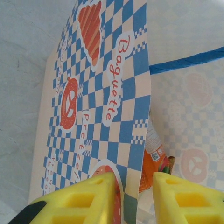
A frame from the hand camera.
How far apart are the fingertips and the orange snack packet near [153, 161]? A rough figure will do. Use a full sentence. -> Right now, the orange snack packet near [153, 161] is 187 mm from the gripper tips.
